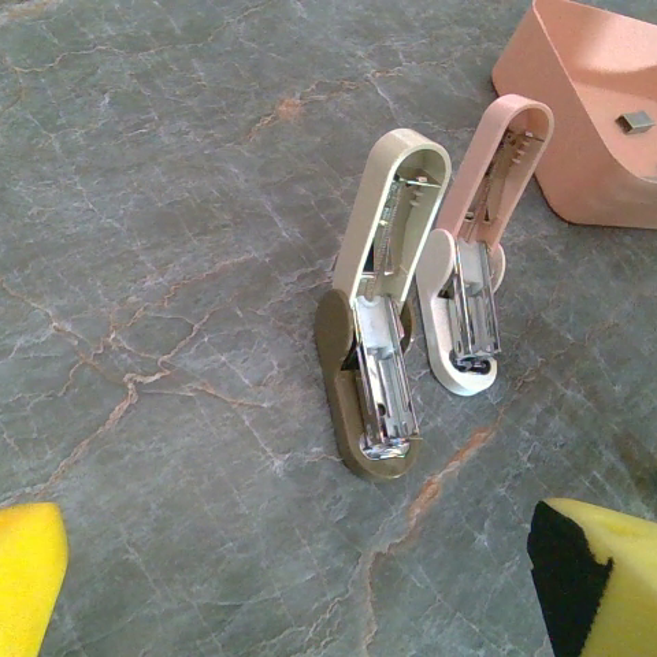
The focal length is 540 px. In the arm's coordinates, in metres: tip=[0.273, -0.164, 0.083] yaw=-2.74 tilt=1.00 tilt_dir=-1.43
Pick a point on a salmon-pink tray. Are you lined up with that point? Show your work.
Salmon-pink tray: at (597, 137)
Spot straight below the gripper: (202, 565)
Offset right in the image ≈ 0.162 m
Offset up in the image ≈ 0.185 m
Image right, in the arm's axes = (cos(yaw), sin(yaw)) = (cos(-2.74), sin(-2.74)) = (-0.920, -0.391)
Image up, in the arm's axes = (-sin(yaw), cos(yaw)) = (0.391, -0.920)
Move = offset right · image right + offset up · image up = 0.162 · (-0.920, -0.391) + 0.185 · (0.391, -0.920) = (-0.077, -0.234) m
Target = tip + move = (0.273, -0.164) + (-0.077, -0.234) = (0.196, -0.398) m
Distance to move = √((-0.077)² + (-0.234)²) = 0.246 m
Lined up (within 0.02 m)? 0.246 ≥ 0.02, so no
